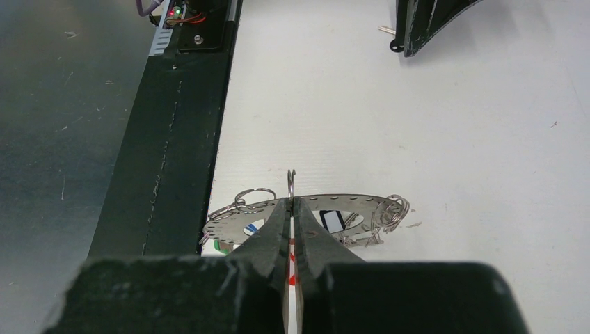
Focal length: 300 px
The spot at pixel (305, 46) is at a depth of 43.6 centimeters.
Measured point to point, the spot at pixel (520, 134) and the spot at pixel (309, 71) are 27.4 centimeters apart.
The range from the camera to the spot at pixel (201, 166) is 37.4 centimeters.
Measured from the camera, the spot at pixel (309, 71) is 41.8 centimeters away.
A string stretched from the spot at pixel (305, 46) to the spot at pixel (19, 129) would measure 42.8 centimeters.
